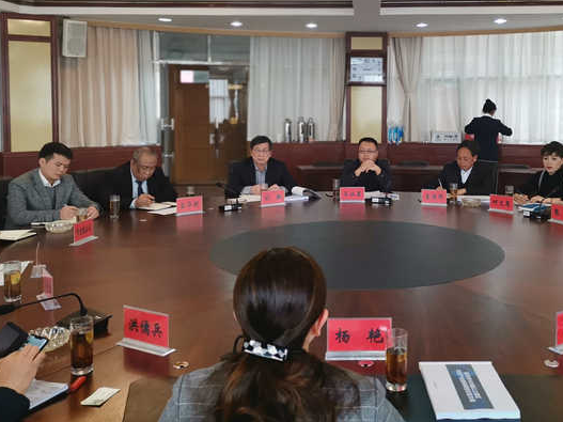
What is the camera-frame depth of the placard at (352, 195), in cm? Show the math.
Edges: (338, 195), (365, 195)
True span across the line of sight ≈ 22.0 cm
Span in pixels = 365 - 338 = 27 px
Focal length ≈ 620 px
Depth = focal length · true span / span in pixels = 620 · 22.0 / 27 = 505.2 cm
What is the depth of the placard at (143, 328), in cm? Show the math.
Edges: (118, 343), (169, 343)
True span across the line of sight ≈ 16.6 cm
Span in pixels = 169 - 118 = 51 px
Depth = focal length · true span / span in pixels = 620 · 16.6 / 51 = 201.8 cm
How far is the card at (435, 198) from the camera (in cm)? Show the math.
Edges: (420, 197), (447, 197)
True span across the line of sight ≈ 21.6 cm
Span in pixels = 447 - 420 = 27 px
Depth = focal length · true span / span in pixels = 620 · 21.6 / 27 = 496.0 cm
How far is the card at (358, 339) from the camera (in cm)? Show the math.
Edges: (325, 331), (391, 331)
True span across the line of sight ≈ 20.6 cm
Span in pixels = 391 - 325 = 66 px
Depth = focal length · true span / span in pixels = 620 · 20.6 / 66 = 193.5 cm
